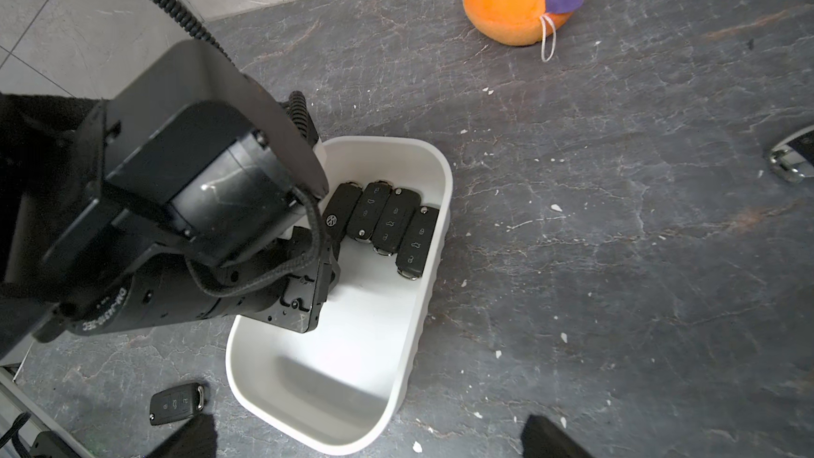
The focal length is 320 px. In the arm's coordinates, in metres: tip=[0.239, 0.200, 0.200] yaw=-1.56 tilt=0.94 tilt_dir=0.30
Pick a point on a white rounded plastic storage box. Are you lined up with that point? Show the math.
White rounded plastic storage box: pixel (322, 381)
Where the gripper would land, going straight down: (458, 411)
Offset right in the image ≈ -0.125 m
Offset up in the image ≈ 0.022 m
Image right, in the arm's axes = (cos(yaw), sin(yaw)) = (cos(-1.56), sin(-1.56)) = (0.011, -1.000)
Image up, in the arm's axes = (-sin(yaw), cos(yaw)) = (1.000, 0.011)
Move = offset right × image right + offset up × image up = -0.125 × (0.011, -1.000) + 0.022 × (1.000, 0.011) = (0.021, 0.125) m
Target = tip + move = (0.239, 0.200) + (0.021, 0.125) = (0.260, 0.325) m
Distance to move = √(0.021² + 0.125²) = 0.127 m
Lined up (within 0.02 m)? 0.127 ≥ 0.02, so no
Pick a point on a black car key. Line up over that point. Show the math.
Black car key: pixel (404, 201)
Where the gripper would land, going straight down: (458, 411)
Offset right in the image ≈ -0.033 m
Offset up in the image ≈ 0.177 m
Image right, in the arm's axes = (cos(yaw), sin(yaw)) = (cos(-1.56), sin(-1.56)) = (0.011, -1.000)
Image up, in the arm's axes = (-sin(yaw), cos(yaw)) = (1.000, 0.011)
Move = offset right × image right + offset up × image up = -0.033 × (0.011, -1.000) + 0.177 × (1.000, 0.011) = (0.177, 0.035) m
Target = tip + move = (0.239, 0.200) + (0.177, 0.035) = (0.416, 0.235) m
Distance to move = √(0.177² + 0.035²) = 0.180 m
Already lined up (within 0.02 m)? 0.180 ≥ 0.02, so no
